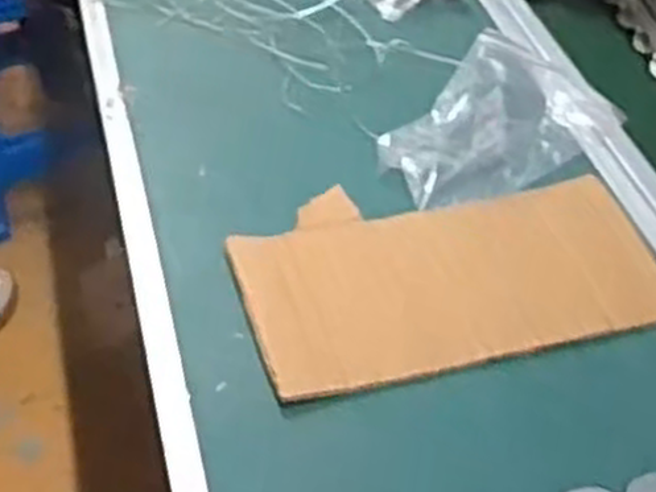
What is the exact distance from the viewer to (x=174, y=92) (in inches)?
36.60

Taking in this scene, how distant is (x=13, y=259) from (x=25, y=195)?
129 millimetres

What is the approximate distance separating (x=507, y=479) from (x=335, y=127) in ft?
1.253

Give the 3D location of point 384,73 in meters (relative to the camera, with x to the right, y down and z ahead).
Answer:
(0.052, -0.158, 0.963)

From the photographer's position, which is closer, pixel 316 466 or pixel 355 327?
pixel 316 466

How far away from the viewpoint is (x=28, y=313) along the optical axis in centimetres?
179.9

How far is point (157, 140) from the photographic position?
87.7 cm

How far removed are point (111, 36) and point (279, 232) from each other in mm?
317

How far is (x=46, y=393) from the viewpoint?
5.499 ft

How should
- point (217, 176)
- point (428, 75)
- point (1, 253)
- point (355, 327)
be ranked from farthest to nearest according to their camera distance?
point (1, 253) > point (428, 75) > point (217, 176) > point (355, 327)

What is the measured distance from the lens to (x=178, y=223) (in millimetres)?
792

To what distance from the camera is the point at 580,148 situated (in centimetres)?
88.4

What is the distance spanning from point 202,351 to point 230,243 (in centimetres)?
10.9

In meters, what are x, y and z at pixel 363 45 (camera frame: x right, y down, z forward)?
(0.034, -0.189, 0.996)

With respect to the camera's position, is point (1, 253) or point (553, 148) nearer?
point (553, 148)

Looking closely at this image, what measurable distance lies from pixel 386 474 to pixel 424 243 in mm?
215

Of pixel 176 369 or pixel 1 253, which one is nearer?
pixel 176 369

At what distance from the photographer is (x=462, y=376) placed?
0.685 m

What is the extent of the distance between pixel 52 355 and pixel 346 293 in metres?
1.111

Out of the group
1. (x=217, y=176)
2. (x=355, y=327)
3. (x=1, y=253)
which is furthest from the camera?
(x=1, y=253)

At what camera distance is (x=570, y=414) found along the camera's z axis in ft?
2.180

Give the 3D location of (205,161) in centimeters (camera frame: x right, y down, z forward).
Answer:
(-9.9, -6.8, 85.6)

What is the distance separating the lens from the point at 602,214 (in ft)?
2.595
